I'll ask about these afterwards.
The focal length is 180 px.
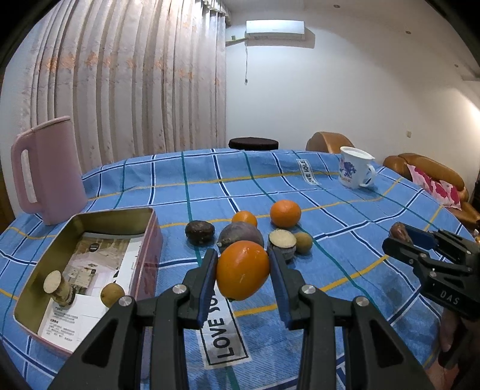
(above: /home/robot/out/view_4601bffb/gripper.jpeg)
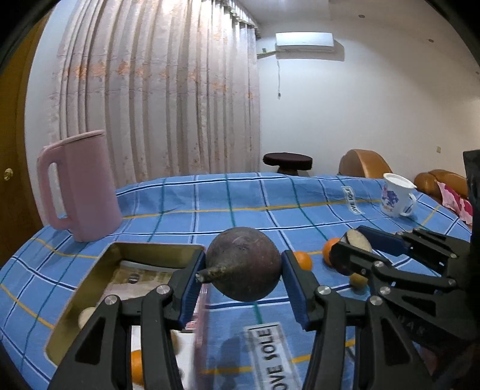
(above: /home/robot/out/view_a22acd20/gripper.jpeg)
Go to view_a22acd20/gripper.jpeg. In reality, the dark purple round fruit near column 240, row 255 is 5 cm wide.
